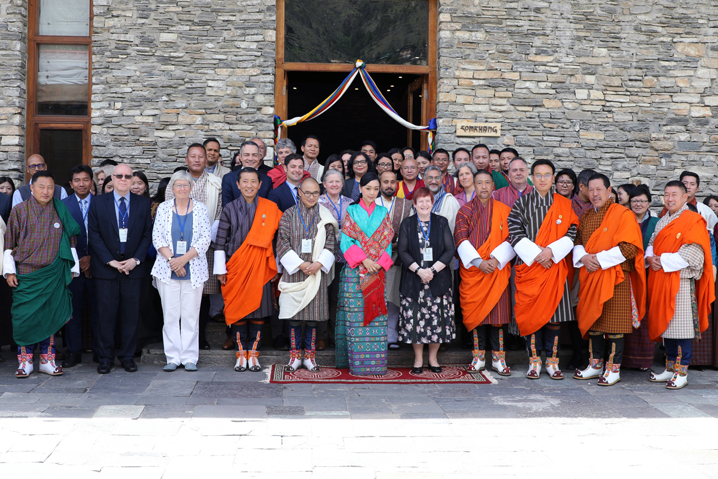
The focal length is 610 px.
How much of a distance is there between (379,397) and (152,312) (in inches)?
95.1

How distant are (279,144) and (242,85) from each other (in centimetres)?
124

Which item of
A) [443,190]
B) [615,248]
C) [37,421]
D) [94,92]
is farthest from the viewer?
[94,92]

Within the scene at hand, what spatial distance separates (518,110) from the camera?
7.12 meters

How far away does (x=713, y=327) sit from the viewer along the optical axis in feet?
17.6

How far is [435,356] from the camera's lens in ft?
16.6

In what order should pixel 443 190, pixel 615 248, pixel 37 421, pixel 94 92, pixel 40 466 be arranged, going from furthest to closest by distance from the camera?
pixel 94 92 > pixel 443 190 > pixel 615 248 > pixel 37 421 > pixel 40 466

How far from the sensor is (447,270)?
4945 millimetres

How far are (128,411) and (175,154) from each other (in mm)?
3686

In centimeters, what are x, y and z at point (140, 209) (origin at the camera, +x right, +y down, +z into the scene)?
(-179, -25, 498)

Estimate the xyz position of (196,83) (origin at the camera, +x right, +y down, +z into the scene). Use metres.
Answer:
(-1.83, -1.76, 6.89)

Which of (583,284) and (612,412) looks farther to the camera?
(583,284)

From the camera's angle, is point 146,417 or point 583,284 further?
point 583,284

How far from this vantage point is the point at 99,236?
4.89 meters

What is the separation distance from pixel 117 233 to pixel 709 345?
16.8ft

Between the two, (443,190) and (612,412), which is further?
(443,190)

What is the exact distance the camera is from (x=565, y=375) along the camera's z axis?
16.6ft

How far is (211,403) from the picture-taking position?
13.3 feet

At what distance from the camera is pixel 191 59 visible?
6883 mm

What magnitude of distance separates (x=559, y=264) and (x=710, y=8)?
4.59 meters

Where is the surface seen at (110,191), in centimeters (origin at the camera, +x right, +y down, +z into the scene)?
(-203, -39, 499)

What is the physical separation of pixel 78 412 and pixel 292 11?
5.11 metres

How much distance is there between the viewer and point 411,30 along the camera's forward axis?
24.0ft
